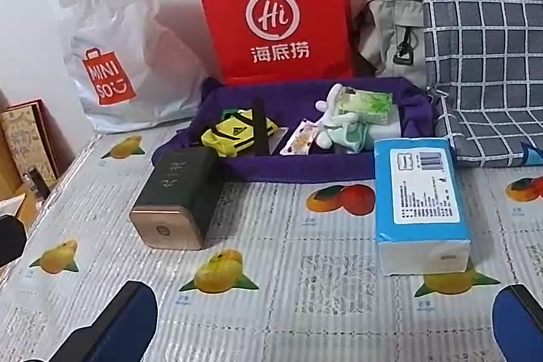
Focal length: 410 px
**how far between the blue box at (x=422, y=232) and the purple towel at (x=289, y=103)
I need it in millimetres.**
369mm

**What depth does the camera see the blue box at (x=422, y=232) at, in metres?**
0.368m

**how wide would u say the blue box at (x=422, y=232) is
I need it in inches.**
3.4in

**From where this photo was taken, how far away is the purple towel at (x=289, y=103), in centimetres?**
66.3cm

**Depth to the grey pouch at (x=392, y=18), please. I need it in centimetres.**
61.3cm

